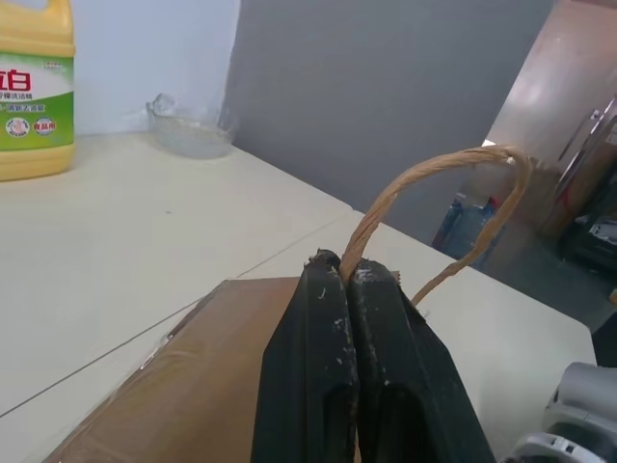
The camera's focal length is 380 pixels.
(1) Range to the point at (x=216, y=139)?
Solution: 67.0cm
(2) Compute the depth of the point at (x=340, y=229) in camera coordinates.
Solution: 59.1cm
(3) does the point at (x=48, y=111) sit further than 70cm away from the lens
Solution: No
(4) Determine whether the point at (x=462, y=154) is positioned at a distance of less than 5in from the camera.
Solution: Yes
